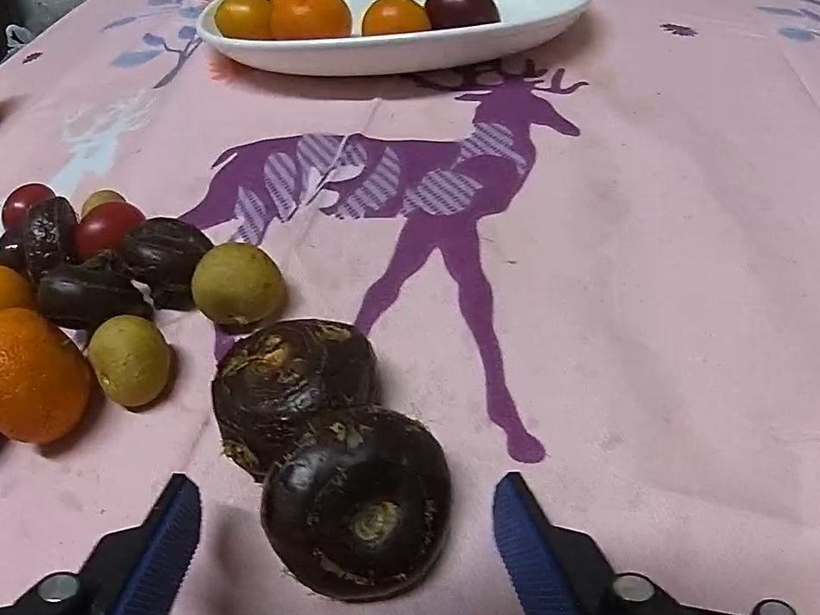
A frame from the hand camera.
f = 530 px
Would the orange fruit seen at (25, 375) have a smaller row number than the dark fruit seen at (357, 508) in an image array where row 0 is the top? Format: JSON
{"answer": "yes"}

Were this image turned on its side counterclockwise, would the dark fruit seen at (357, 508) be shown below or above the orange fruit seen at (25, 375)? Format: JSON
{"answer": "above"}

Viewed from the camera, which direction does the orange fruit seen at (25, 375) move if it trades places with the dark fruit seen at (357, 508): right or left? Format: JSON
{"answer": "right"}

